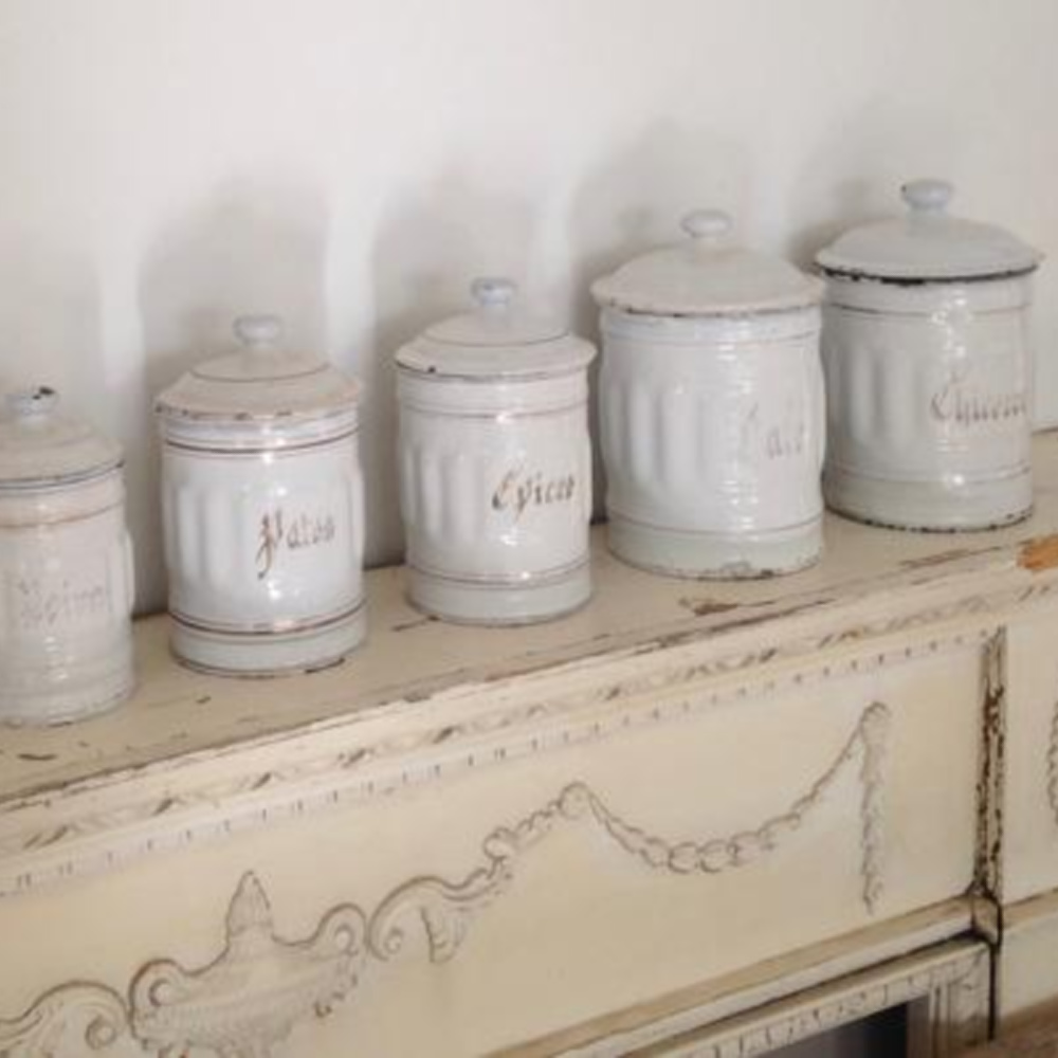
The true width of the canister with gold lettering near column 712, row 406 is 0.12 metres.
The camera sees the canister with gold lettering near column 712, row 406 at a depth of 1.67 metres.
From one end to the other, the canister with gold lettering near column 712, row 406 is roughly 0.20 metres.
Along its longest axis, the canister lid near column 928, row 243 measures 0.12 metres.
